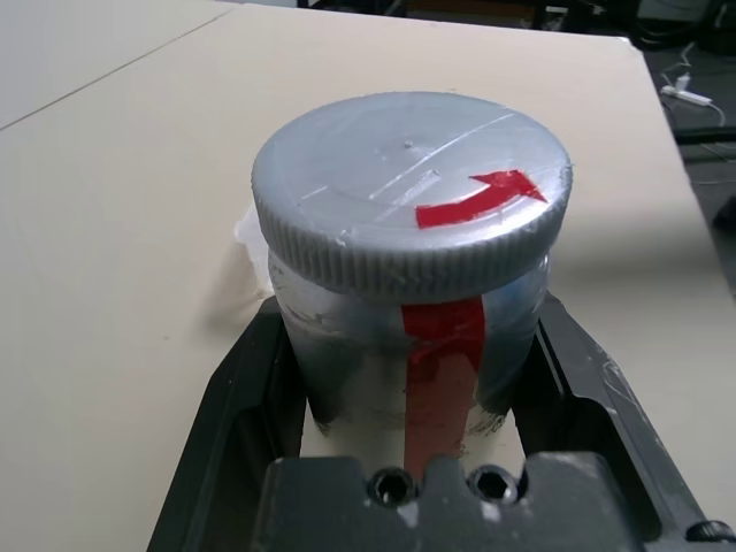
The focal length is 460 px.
### distance from pixel x=667, y=485 to the grey cap located at x=391, y=155?
2.5 in

### Depth reading at the grey cap located at x=391, y=155?
3.0 in

### Roughly how far is the red strip located at x=444, y=367 from the red curved arrow located at x=484, y=200 in the actual scene?
1.1 in

### the depth at the red strip located at x=444, y=367?
3.0 in

### What is the Euclidean distance between pixel x=483, y=201 and pixel x=500, y=176?
0.3 in

### Which is closest to the camera between pixel x=483, y=201 and pixel x=554, y=332?
pixel x=483, y=201

### For this image, is the red curved arrow located at x=484, y=200 less than 1.5 in away from the camera?
nope

### What's the z-distance of pixel x=725, y=135 from the camera?
65.9 in

